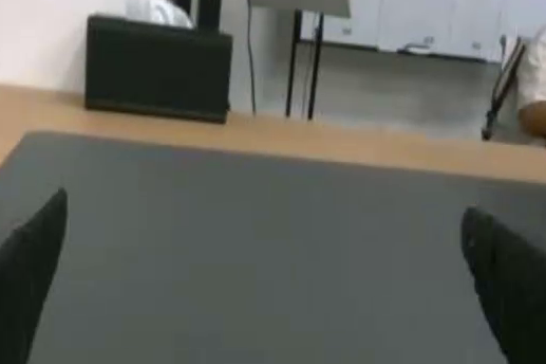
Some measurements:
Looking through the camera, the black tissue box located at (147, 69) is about 72.1cm away.
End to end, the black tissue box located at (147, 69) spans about 19.9cm.
